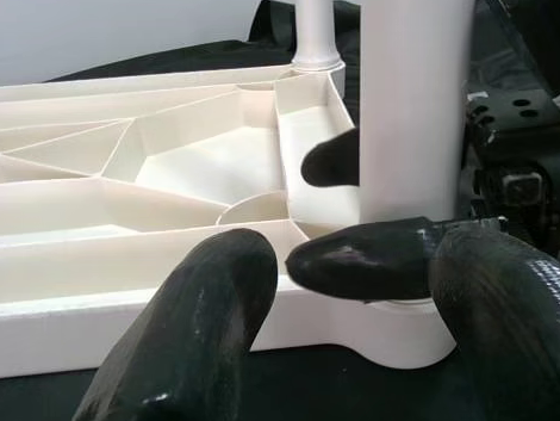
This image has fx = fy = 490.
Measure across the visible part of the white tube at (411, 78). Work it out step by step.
Physical span ~ 2.8 cm
Edges: (363, 78), (465, 80)
Span in the image = sqrt((465 - 363)**2 + (80 - 78)**2) = 102 px
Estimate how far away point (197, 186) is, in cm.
26.5
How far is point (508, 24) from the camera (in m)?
0.13
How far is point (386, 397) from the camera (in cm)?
16.8
